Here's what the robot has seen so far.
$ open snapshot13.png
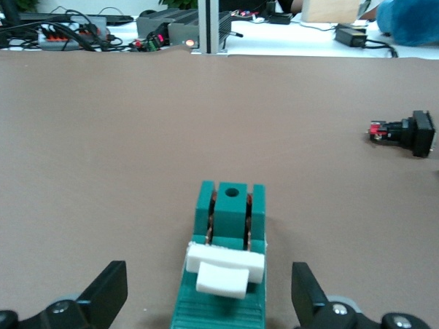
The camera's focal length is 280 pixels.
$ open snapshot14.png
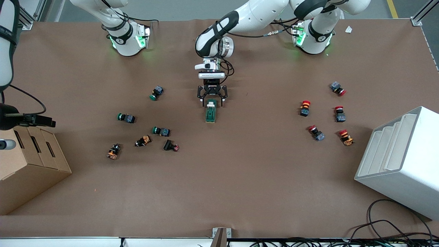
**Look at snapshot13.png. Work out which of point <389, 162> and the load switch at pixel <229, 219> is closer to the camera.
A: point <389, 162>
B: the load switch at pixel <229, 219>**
B

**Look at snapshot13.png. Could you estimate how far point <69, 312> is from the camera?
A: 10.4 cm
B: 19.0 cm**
A

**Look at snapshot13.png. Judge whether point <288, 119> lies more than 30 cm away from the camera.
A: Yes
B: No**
A

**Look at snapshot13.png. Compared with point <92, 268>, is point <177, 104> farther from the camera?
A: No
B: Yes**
B

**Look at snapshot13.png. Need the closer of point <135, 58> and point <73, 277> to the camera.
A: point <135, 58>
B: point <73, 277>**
B

